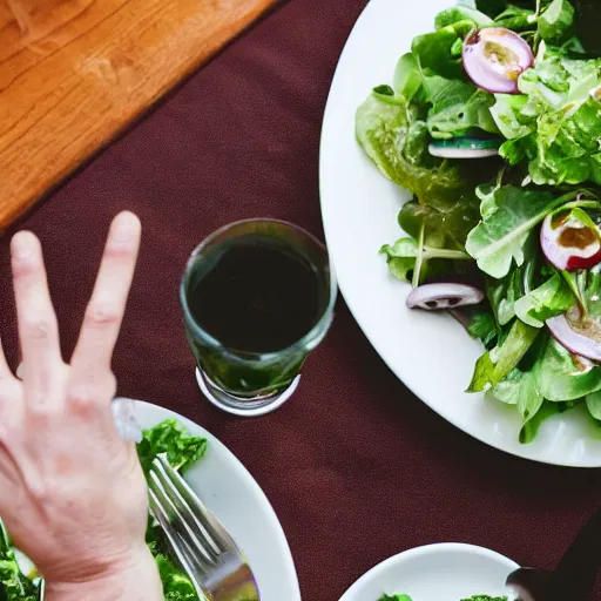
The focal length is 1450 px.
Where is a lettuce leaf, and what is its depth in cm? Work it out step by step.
Position in the image: (417, 170)
Endpoints: (369, 96), (464, 242)
Size in pixels = √((464 - 369)² + (242 - 96)²) = 174 px
Real size ≈ 8.9 cm
Distance from the camera = focal length · real size / size in pixels = 1450 · 8.9 / 174 = 74.2 cm
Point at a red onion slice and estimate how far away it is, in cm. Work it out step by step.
Position in the image: (444, 296)
Endpoints: (407, 298), (483, 294)
Size in pixels = √((483 - 407)² + (298 - 294)²) = 76 px
Real size ≈ 3.8 cm
Distance from the camera = focal length · real size / size in pixels = 1450 · 3.8 / 76 = 72.5 cm
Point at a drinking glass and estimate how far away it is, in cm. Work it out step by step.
Position in the image: (234, 311)
Endpoints: (236, 412), (274, 220)
Size in pixels = √((274 - 236)² + (412 - 220)²) = 196 px
Real size ≈ 9.2 cm
Distance from the camera = focal length · real size / size in pixels = 1450 · 9.2 / 196 = 68.1 cm
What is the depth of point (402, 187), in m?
0.745
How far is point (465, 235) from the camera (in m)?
0.747
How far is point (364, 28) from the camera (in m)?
0.755
